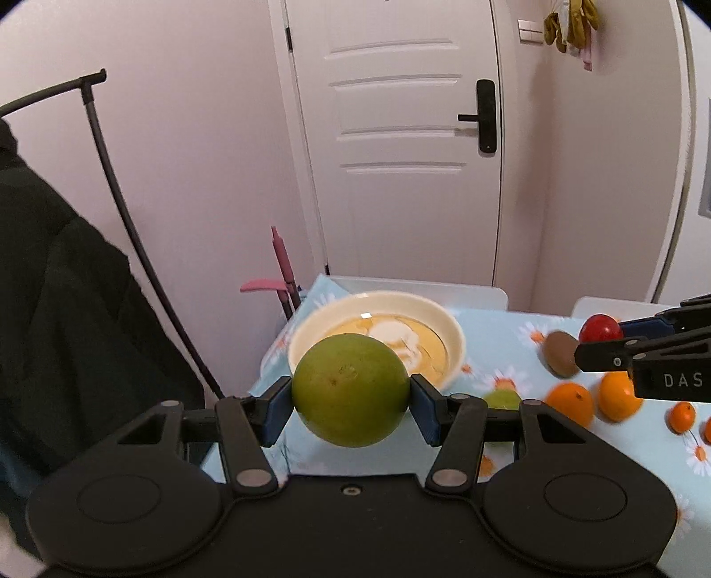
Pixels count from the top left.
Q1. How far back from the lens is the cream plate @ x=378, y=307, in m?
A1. 0.447 m.

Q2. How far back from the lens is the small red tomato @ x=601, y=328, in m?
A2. 0.163 m.

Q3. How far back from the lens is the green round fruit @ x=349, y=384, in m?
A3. 0.123 m.

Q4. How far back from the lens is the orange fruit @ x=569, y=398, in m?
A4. 0.252 m.

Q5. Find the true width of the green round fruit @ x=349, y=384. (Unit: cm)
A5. 4.8 cm.

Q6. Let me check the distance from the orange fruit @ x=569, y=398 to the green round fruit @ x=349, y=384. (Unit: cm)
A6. 24.8 cm.

